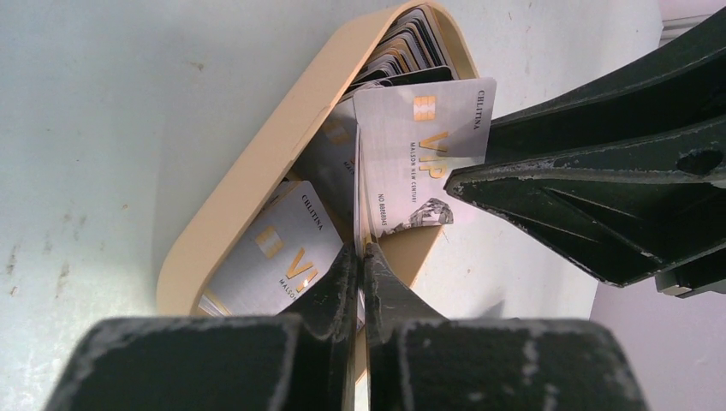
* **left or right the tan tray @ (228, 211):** left
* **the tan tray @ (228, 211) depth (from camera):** 13.0 centimeters
